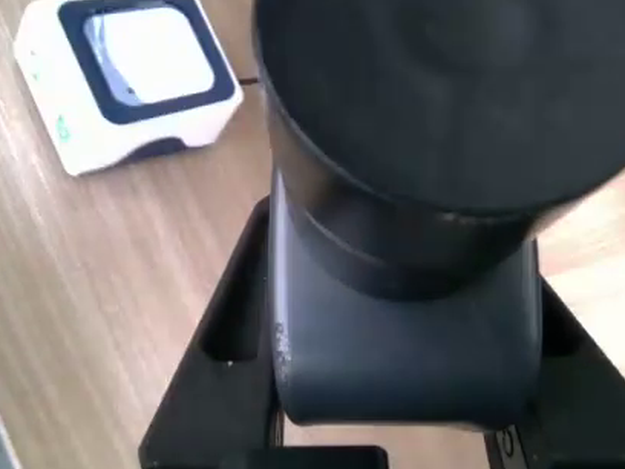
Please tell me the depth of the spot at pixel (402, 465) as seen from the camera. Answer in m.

0.397 m

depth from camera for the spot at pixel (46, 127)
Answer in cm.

33.4 cm

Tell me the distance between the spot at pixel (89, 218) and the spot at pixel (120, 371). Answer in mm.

101 mm

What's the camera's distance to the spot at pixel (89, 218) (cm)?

33.0 cm

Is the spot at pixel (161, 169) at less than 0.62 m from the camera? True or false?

True

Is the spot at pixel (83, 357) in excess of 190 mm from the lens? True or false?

True

